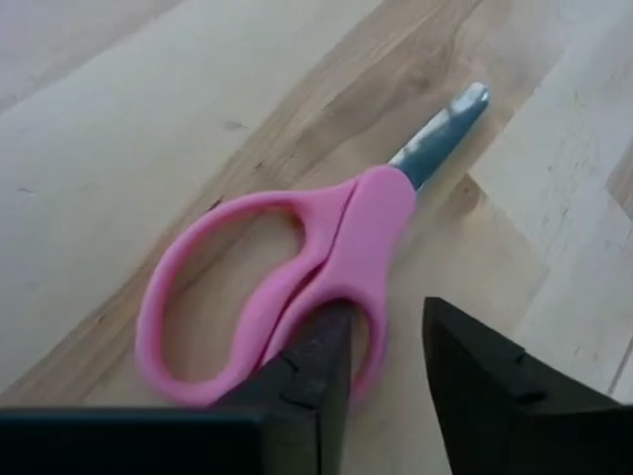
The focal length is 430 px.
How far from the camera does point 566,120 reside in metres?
0.15

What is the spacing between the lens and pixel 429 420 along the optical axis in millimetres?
113

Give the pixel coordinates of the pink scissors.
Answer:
(298,285)

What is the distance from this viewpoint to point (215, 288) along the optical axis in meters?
0.10

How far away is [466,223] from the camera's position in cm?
13.0

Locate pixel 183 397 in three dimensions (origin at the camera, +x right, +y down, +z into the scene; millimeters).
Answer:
(-28, 34, 93)

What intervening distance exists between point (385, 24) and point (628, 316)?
132mm

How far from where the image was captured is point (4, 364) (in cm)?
8.8

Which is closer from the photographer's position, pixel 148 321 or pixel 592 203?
pixel 148 321

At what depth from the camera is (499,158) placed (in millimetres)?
139

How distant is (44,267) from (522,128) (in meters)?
0.15

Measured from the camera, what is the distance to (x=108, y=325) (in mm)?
95

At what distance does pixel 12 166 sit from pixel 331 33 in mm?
89

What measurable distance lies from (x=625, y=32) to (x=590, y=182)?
0.08 m

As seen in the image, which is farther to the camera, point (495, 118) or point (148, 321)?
point (495, 118)

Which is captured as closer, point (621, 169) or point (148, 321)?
point (148, 321)

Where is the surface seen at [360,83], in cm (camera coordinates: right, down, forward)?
(1.3, -4.6, 12.8)

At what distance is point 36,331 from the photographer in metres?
0.09
